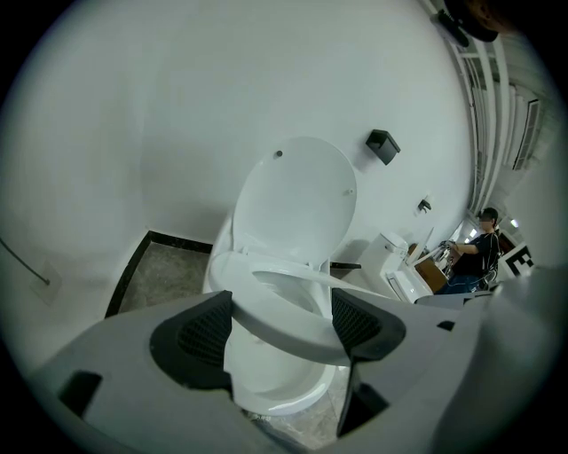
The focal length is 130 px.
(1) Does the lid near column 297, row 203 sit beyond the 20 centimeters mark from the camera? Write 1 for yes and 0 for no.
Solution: 1
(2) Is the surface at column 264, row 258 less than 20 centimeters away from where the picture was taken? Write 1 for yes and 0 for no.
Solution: 0
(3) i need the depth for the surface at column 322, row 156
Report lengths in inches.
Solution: Roughly 13.5 inches.
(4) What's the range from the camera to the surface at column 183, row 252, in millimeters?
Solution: Roughly 711 millimeters.
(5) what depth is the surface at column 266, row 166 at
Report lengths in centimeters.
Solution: Roughly 32.4 centimeters.
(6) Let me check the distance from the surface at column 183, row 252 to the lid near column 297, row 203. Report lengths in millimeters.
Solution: Roughly 776 millimeters.
